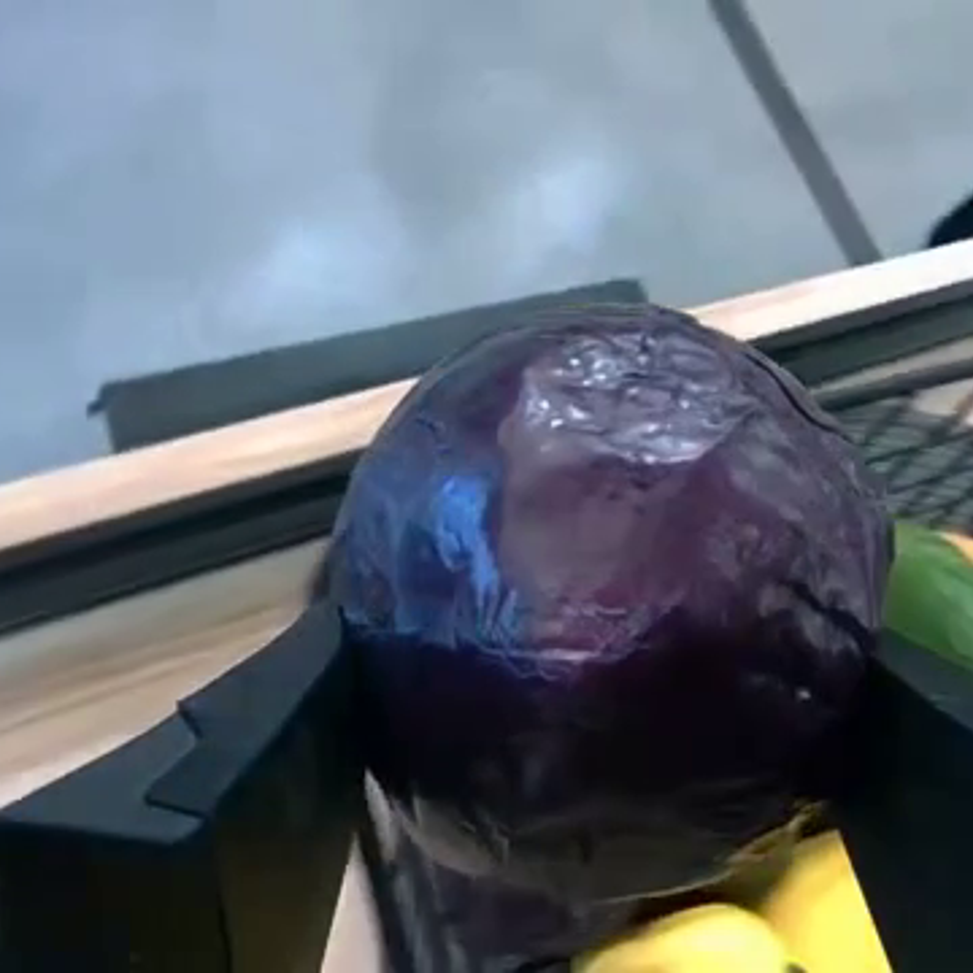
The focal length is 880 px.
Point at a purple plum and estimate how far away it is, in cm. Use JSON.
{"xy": [601, 585], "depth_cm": 7.8}
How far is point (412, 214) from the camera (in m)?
1.351
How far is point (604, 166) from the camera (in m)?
1.467
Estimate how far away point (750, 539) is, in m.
0.081
